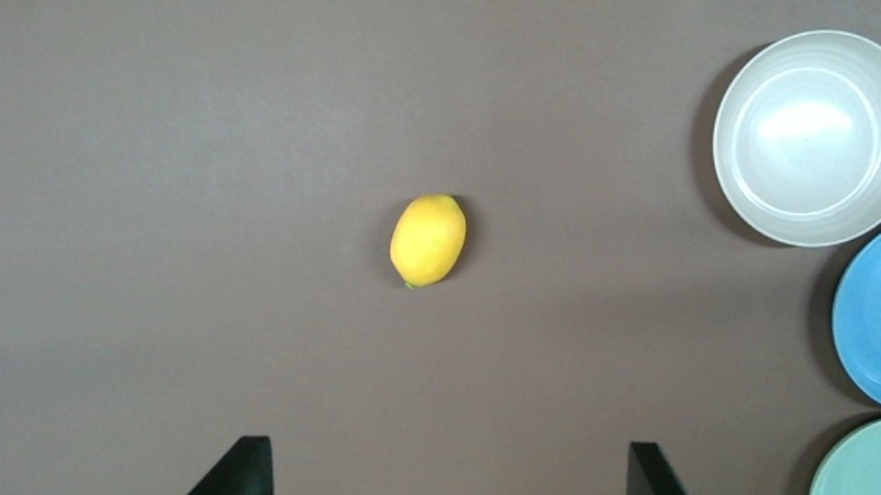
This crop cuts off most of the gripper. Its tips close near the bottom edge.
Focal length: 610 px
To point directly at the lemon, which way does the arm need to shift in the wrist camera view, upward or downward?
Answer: up
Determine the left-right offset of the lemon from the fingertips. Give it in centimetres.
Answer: 4.2 cm left
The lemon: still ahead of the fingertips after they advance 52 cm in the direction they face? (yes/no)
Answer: no
